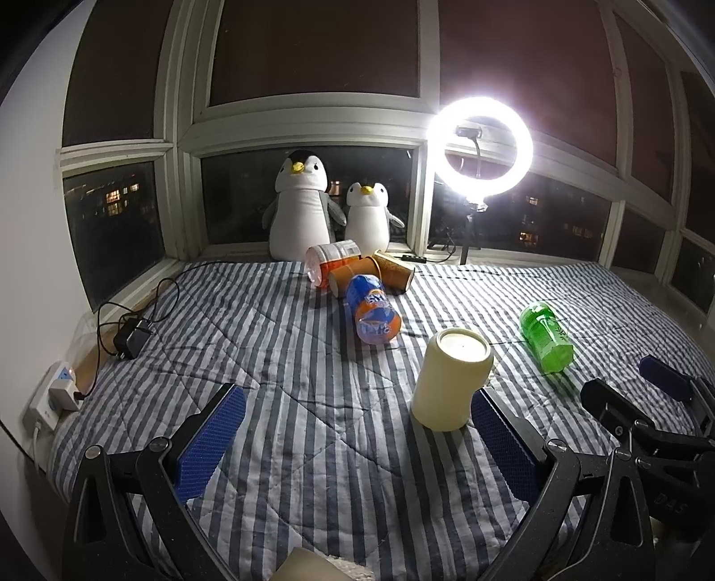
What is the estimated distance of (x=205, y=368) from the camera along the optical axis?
33.4cm

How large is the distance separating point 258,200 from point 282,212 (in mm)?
178

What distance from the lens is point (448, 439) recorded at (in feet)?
0.850

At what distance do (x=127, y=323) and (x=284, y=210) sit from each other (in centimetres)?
44.3

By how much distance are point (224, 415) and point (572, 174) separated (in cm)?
106.6

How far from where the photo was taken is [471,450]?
9.59 inches

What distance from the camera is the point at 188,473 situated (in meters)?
0.062

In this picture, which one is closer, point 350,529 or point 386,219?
point 350,529

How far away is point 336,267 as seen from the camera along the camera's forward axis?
0.532 m

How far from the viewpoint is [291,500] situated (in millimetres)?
197

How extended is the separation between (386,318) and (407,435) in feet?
0.565

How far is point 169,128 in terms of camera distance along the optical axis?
0.519m

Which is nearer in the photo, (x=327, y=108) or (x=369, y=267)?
(x=369, y=267)

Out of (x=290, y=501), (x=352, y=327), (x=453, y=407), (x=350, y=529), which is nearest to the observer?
(x=350, y=529)

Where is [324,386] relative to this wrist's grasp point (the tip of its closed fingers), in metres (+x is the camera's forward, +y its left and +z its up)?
(0.197, 0.042, -0.067)

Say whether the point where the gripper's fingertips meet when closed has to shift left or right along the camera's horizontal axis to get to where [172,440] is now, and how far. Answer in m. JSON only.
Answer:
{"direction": "left", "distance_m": 0.062}

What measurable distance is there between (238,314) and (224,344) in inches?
3.36

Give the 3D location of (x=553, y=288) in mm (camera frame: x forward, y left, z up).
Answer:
(599, -518, 40)

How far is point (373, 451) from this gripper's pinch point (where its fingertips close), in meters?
0.166

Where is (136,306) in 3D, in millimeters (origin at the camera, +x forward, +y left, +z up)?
(479, 508, -6)

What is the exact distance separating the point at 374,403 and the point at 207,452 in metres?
0.251

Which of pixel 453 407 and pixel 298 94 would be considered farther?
pixel 298 94

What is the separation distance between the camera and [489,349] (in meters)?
0.250

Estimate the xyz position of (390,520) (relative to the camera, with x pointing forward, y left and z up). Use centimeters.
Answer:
(18.4, -2.7, -18.8)

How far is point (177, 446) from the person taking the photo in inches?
2.58

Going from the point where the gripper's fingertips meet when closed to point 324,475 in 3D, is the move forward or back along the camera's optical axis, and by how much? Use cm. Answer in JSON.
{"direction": "forward", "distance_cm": 9.3}

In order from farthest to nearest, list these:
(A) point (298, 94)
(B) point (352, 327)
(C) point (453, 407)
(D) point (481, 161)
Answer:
(D) point (481, 161) → (A) point (298, 94) → (B) point (352, 327) → (C) point (453, 407)
